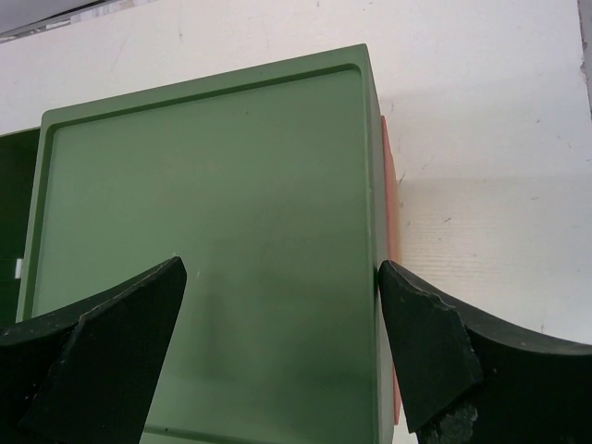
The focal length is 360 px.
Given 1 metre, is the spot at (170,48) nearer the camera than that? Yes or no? yes
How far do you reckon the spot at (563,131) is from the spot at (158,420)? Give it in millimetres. 395
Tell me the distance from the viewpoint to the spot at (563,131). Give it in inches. 13.0
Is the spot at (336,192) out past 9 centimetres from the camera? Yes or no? yes
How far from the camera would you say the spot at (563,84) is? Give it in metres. 0.337
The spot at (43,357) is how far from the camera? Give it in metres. 0.067
